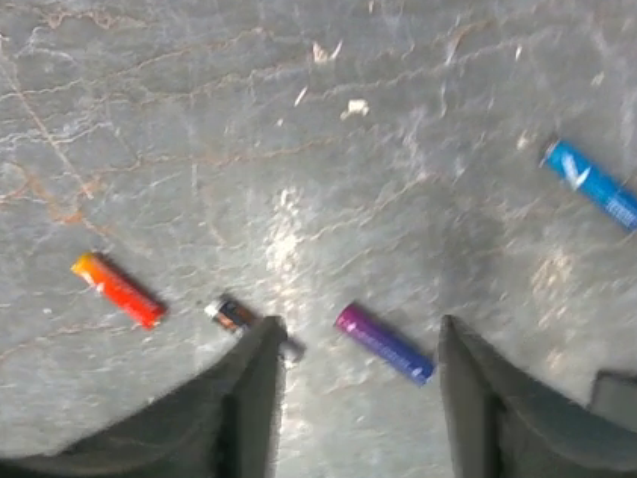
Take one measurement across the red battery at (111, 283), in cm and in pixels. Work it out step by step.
Real size ≈ 4.4 cm
Endpoints: (79, 258), (159, 322)
Apparent size = √((159 − 79)² + (322 − 258)²) = 102 px
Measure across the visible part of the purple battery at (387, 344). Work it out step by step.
Real size ≈ 4.3 cm
Endpoints: (341, 311), (430, 374)
Apparent size = √((430 − 341)² + (374 − 311)²) = 109 px
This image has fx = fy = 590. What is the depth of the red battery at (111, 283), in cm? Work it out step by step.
Depth = focal length × real size / apparent size = 590 × 4.4 / 102 = 25.5 cm
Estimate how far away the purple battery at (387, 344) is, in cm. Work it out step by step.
Depth = focal length × real size / apparent size = 590 × 4.3 / 109 = 23.3 cm
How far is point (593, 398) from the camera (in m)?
0.226
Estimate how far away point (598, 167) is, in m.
0.217
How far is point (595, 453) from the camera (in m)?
0.069
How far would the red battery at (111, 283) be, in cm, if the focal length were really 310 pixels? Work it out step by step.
Depth = focal length × real size / apparent size = 310 × 4.4 / 102 = 13.4 cm
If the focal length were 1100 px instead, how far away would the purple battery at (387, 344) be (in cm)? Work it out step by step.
Depth = focal length × real size / apparent size = 1100 × 4.3 / 109 = 43.4 cm
